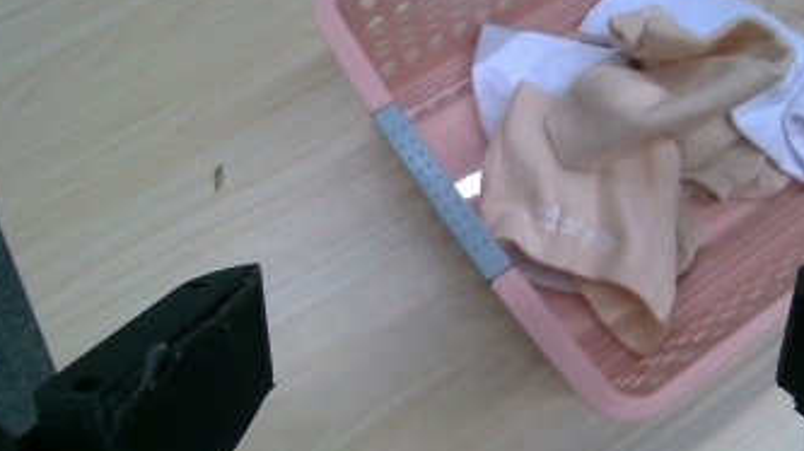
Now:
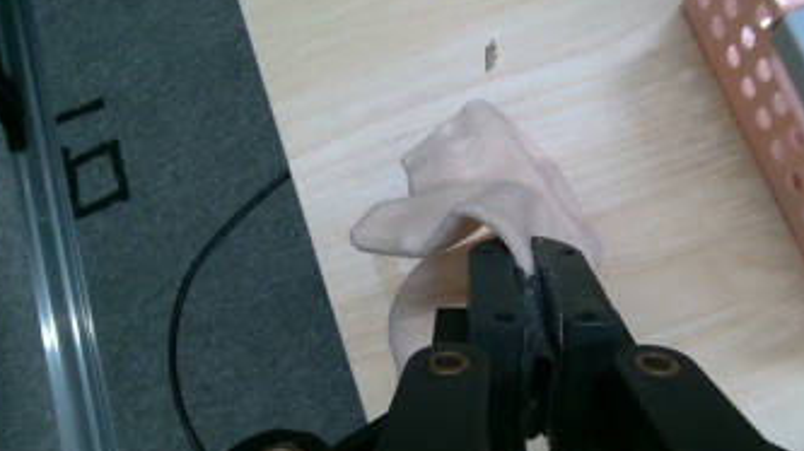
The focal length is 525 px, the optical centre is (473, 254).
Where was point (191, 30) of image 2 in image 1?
hidden
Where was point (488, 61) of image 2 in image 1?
[217, 182]
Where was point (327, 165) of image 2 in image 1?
[71, 303]
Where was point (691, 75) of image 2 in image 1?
[394, 164]
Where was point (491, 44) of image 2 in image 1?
[218, 167]
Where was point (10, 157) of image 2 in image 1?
out of view
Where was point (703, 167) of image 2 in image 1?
[415, 239]
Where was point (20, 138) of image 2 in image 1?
out of view
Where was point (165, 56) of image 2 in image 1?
hidden
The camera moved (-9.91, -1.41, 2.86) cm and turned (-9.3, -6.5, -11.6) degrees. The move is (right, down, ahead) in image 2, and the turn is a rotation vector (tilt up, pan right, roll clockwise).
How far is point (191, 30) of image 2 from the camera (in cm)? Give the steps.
Match in image 1: hidden, so can't triangulate
Estimated depth ≈ 97.1 cm
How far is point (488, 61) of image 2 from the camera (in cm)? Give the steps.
Match in image 1: (217, 182)
Lens distortion: small
Without the rotation = (217, 182) rotated by (9.3, 6.5, 11.6) degrees = (306, 54)
Disparity in x = 306 − 488 = -182 px
Pixels from centre = 306 − 473 = -167 px
Depth = (focal length × move right − pixels from centre × move ahead) / disparity = (525 × (-9.91) − (-167) × 2.86) / (-182) = (-5202.75 − (-477.62)) / (-182) = -4725.13 / (-182) = 26.0 cm
